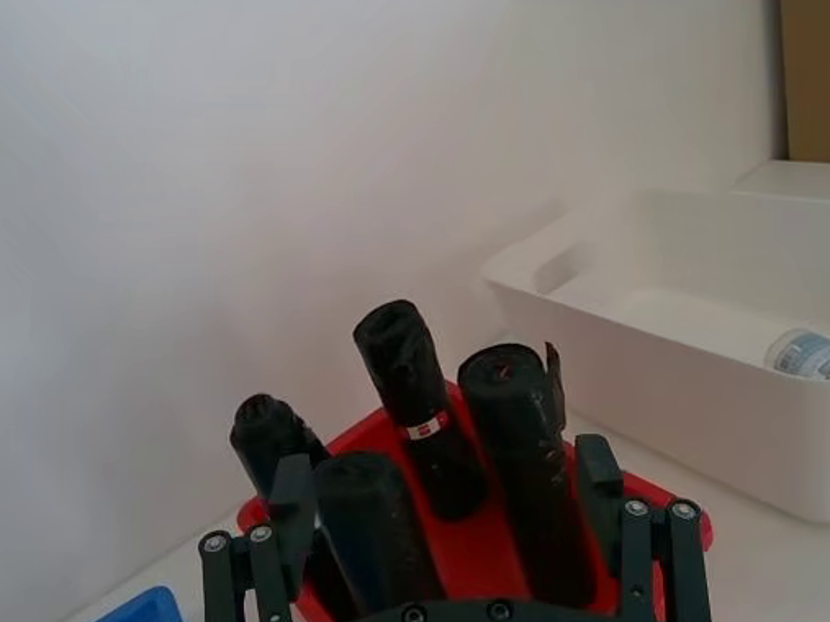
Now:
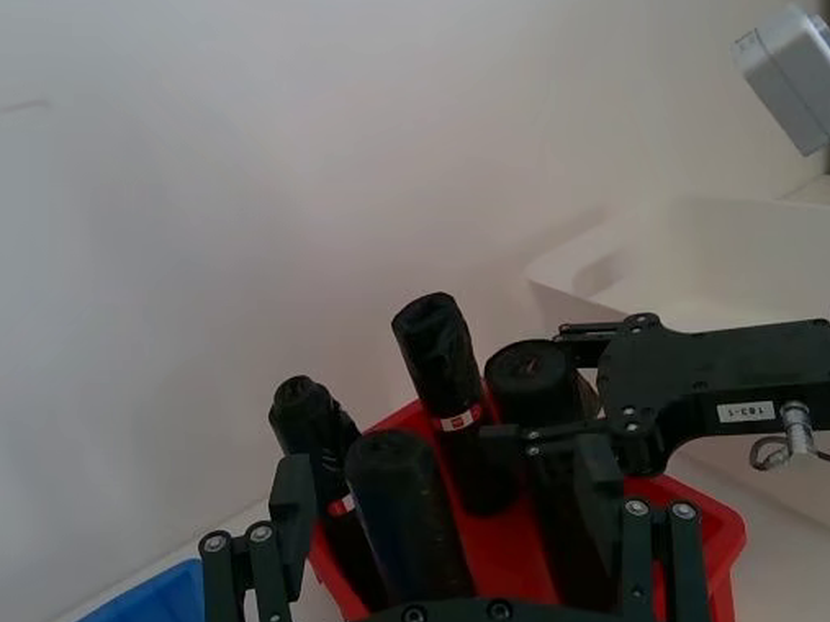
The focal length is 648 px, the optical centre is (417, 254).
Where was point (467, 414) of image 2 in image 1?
[433, 422]
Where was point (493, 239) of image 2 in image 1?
[451, 239]
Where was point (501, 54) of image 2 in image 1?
[452, 52]
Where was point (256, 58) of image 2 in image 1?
[199, 63]
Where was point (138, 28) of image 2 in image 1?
[71, 35]
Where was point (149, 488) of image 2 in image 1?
[107, 515]
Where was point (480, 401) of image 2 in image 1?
[446, 408]
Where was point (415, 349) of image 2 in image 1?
[378, 359]
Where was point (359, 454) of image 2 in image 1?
[325, 478]
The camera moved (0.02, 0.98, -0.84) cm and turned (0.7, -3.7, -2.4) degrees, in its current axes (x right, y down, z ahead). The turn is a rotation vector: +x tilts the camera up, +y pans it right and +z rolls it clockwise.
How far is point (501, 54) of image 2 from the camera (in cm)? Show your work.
Match in image 1: (452, 52)
Lens distortion: small
With the camera's turn undone = (452, 52) rotated by (-0.7, 3.7, 2.4) degrees = (502, 62)
Disparity in y = 62 - 54 = 8 px, too small to triangulate
Depth by eye ≈ 58.6 cm
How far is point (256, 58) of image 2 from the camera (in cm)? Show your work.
Match in image 1: (199, 63)
Lens distortion: small
With the camera's turn undone = (199, 63) rotated by (-0.7, 3.7, 2.4) degrees = (253, 67)
Disparity in y = 67 - 58 = 9 px, too small to triangulate
Depth by eye ≈ 48.1 cm
